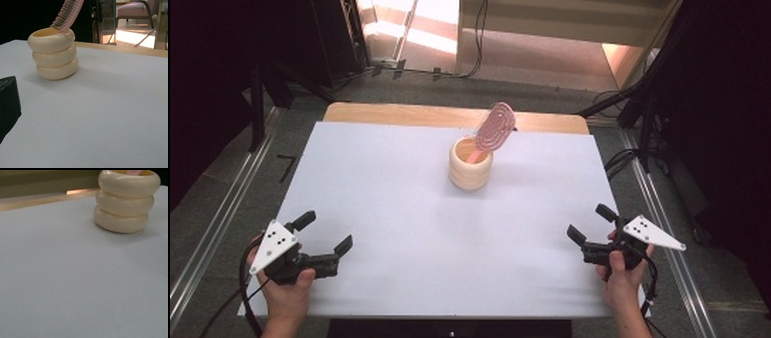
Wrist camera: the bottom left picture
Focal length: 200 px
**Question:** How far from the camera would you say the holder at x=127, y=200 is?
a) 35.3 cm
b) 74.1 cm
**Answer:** a

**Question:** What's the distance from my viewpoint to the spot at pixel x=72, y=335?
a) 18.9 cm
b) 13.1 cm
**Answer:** a

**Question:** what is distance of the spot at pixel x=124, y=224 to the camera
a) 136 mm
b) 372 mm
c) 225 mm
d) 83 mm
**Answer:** b

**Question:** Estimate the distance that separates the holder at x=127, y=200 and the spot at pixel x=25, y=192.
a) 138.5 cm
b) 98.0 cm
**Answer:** a

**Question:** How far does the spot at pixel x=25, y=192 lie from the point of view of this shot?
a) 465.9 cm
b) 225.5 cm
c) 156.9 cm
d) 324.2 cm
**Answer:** c

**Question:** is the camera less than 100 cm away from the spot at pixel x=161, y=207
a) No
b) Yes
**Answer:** b

